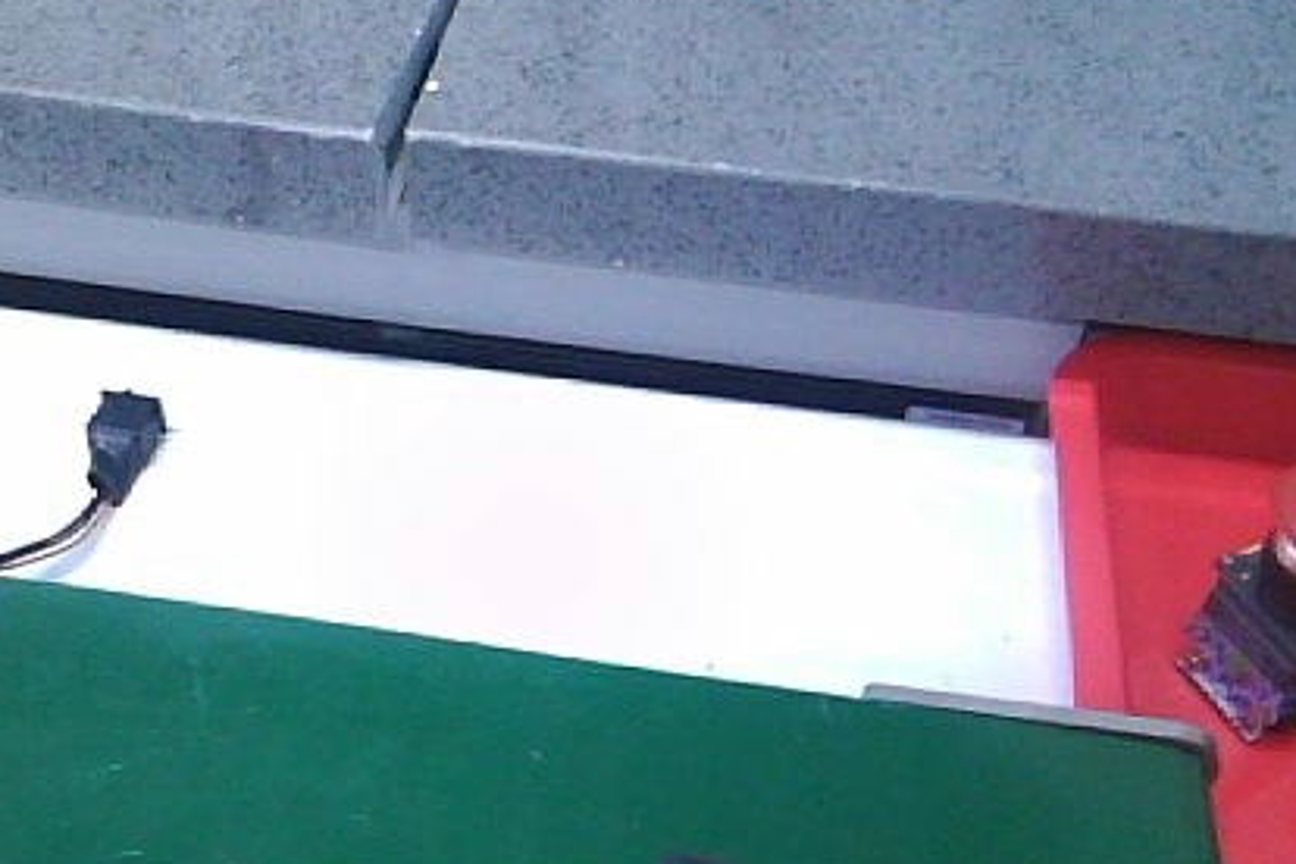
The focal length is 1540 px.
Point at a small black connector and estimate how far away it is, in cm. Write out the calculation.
Position in the image: (126, 430)
Endpoints: (95, 489), (141, 396)
Size in pixels = √((141 − 95)² + (489 − 396)²) = 104 px
Actual size ≈ 3.5 cm
Depth = focal length × actual size ÷ size in pixels = 1540 × 3.5 ÷ 104 = 51.8 cm
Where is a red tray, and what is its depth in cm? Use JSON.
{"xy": [1175, 430], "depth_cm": 49.6}
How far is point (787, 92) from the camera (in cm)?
48.0
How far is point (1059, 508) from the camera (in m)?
0.46
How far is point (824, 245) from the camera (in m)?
0.46
